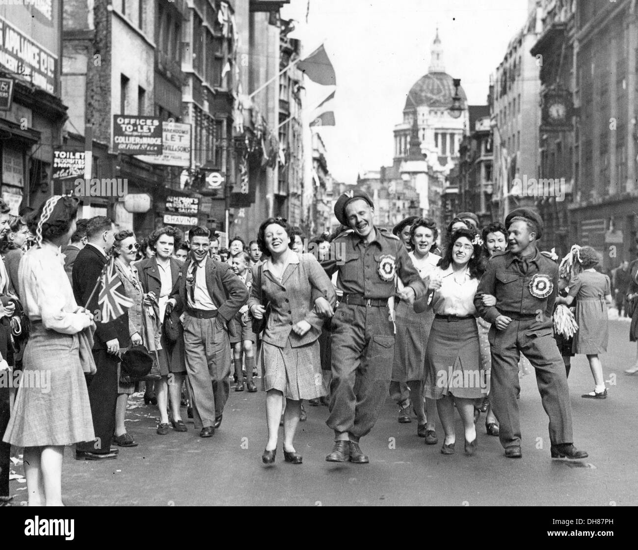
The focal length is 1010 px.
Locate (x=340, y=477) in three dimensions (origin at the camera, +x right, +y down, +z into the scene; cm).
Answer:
(15, 145, 725)

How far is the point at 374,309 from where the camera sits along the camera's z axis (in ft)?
25.6

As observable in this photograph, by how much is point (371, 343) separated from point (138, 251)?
600cm

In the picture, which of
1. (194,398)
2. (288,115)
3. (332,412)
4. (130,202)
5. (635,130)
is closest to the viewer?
(332,412)

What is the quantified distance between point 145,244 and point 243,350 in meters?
2.13

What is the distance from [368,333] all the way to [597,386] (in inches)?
196

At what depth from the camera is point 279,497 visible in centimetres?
659

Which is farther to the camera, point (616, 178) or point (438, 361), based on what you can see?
point (616, 178)

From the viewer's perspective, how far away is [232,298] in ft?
29.5

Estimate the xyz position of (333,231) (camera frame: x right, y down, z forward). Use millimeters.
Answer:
(196, -574, 13242)

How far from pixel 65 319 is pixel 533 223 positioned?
4010 mm

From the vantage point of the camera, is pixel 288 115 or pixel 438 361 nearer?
pixel 438 361

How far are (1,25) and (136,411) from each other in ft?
30.4

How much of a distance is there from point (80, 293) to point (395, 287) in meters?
2.49

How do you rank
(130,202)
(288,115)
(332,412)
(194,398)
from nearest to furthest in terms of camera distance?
1. (332,412)
2. (194,398)
3. (130,202)
4. (288,115)

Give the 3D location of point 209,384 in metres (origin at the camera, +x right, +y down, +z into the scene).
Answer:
(-1.01, 1.01, 9.30)

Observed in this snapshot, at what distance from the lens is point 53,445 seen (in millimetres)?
5906

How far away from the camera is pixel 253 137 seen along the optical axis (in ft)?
168

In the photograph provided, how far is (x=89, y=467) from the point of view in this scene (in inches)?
304

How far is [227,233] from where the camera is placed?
4431 centimetres

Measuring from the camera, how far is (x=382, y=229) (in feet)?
28.5

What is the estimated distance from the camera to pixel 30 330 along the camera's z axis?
5992 mm

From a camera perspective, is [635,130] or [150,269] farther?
[635,130]
